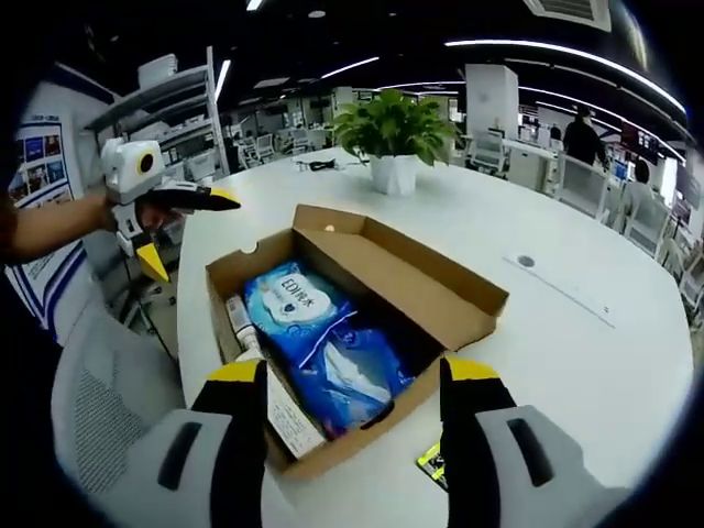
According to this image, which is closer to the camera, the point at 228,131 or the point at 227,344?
the point at 227,344

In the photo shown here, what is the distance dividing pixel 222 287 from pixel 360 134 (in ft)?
1.820

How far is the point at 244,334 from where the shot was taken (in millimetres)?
262

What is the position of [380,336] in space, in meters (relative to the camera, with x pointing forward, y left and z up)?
(0.222, -0.027, -0.075)

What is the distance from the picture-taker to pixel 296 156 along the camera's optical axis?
1552 millimetres

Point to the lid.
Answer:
[407, 270]

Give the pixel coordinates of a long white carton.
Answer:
(270, 380)

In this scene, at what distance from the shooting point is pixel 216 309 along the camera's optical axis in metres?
0.236

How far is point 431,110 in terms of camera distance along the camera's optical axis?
1.765 feet

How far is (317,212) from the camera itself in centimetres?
38.2

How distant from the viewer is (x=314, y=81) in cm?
513.3

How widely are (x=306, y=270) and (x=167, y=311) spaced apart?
1752mm

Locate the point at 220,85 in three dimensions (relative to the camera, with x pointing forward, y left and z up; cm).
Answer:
(379.6, 327.3, 434.0)

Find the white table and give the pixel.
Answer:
[582, 330]

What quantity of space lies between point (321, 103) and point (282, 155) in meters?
2.106

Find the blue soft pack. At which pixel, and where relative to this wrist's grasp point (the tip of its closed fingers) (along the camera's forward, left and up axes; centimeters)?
(325, 341), offset (10.3, 4.0, -2.9)

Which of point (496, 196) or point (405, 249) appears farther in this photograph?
point (496, 196)

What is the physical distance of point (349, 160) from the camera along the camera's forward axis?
3.967 ft

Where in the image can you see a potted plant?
(395,138)

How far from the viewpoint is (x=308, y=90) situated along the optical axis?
5254 mm

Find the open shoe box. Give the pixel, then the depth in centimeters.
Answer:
(363, 319), 24.5 centimeters

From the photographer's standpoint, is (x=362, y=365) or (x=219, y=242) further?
(x=219, y=242)

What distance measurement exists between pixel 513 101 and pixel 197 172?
19.899ft
